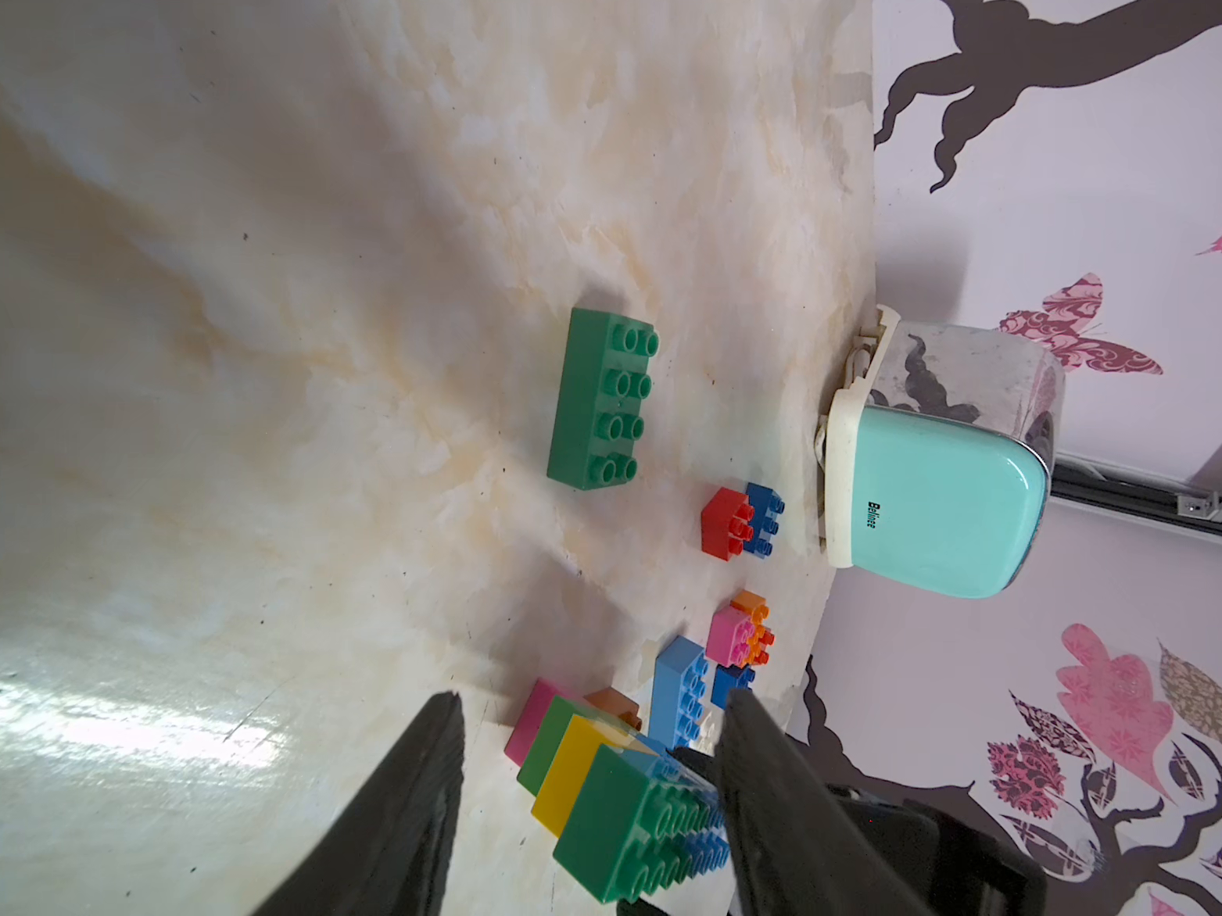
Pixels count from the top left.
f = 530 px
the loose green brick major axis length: 6.2 cm
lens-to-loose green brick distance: 19.6 cm
